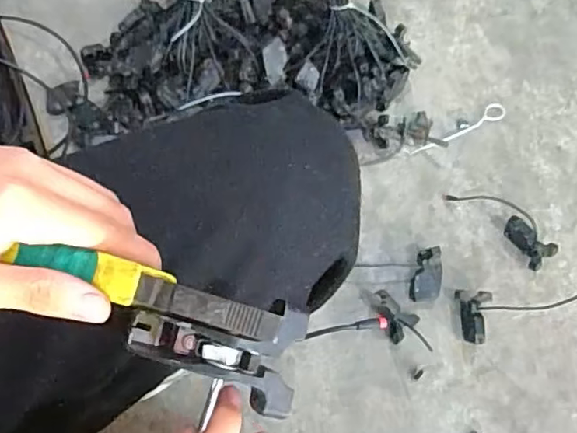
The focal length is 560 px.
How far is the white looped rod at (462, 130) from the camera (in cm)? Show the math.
Edge pixels: (406, 153), (504, 108)
True size ≈ 17.5 cm
Size in the image = √((504 - 406)² + (153 - 108)²) = 108 px
Depth = focal length × true size / size in the image = 560 × 17.5 / 108 = 90.7 cm
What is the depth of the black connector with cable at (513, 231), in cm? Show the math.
Edge pixels: (446, 194), (539, 270)
True size ≈ 17.9 cm
Size in the image = √((539 - 446)² + (270 - 194)²) = 120 px
Depth = focal length × true size / size in the image = 560 × 17.9 / 120 = 83.5 cm
